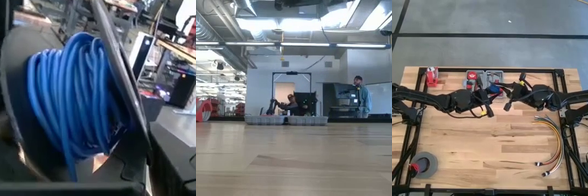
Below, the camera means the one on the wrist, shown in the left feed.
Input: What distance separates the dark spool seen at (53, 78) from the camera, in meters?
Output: 0.106
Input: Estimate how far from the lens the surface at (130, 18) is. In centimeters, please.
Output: 526.1
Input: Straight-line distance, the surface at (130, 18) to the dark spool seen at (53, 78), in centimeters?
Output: 548.7
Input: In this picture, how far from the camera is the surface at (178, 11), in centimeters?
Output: 418.8
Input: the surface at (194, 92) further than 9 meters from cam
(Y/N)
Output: N
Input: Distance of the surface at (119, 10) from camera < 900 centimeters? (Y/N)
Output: Y
